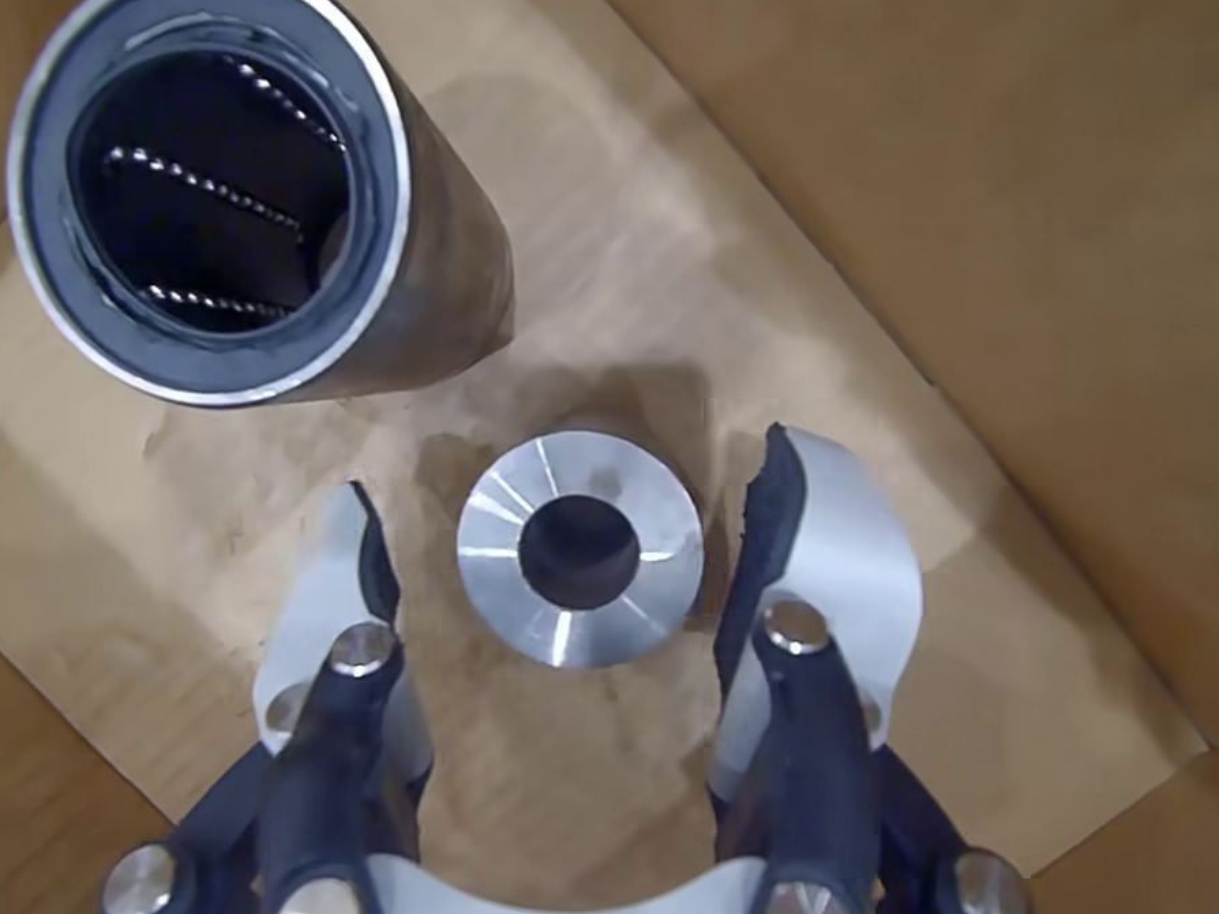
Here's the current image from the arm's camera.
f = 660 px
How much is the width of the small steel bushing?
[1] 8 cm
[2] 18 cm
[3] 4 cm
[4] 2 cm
3
